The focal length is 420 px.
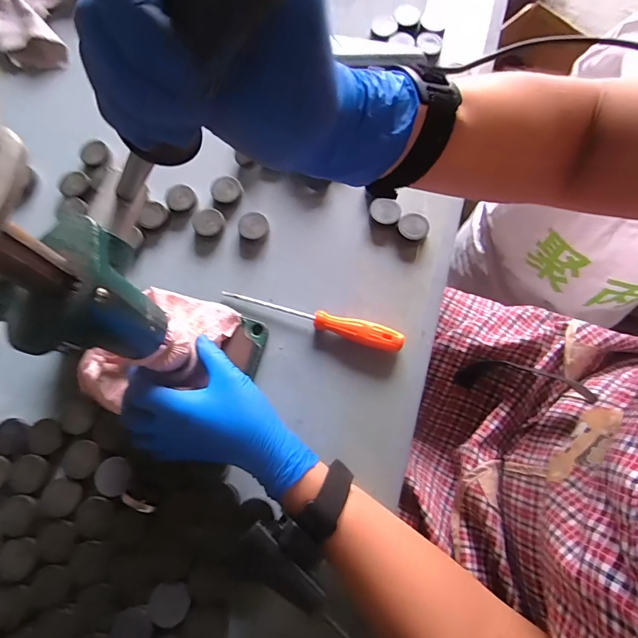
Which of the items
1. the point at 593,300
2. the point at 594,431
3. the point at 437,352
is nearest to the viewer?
the point at 594,431

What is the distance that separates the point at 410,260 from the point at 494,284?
42.5 cm

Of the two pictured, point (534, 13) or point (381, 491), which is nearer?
point (381, 491)

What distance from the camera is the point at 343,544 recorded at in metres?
0.299

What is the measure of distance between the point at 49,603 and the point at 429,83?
1.554 ft

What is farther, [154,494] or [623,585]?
[154,494]

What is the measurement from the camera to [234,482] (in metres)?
0.378

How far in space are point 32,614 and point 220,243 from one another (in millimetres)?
370

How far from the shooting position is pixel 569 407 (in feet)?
1.356

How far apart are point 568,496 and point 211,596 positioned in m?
0.288

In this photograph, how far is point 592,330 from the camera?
44.0 cm

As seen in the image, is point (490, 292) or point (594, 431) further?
point (490, 292)

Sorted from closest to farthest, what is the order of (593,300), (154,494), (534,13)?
(154,494), (593,300), (534,13)

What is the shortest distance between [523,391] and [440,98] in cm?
32.2

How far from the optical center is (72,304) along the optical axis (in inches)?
8.32

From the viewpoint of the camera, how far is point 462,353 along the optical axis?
46.2 cm

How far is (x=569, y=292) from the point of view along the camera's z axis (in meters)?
0.670

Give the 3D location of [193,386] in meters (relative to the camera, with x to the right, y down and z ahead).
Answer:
(-0.113, 0.061, 0.376)

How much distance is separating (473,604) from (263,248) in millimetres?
365

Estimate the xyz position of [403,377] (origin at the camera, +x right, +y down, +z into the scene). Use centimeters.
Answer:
(8.3, 5.7, 41.0)

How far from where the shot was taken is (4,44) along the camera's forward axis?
533 millimetres

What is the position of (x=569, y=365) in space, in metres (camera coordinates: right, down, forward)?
(0.260, 0.049, 0.432)

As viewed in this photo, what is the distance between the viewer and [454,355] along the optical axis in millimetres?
466
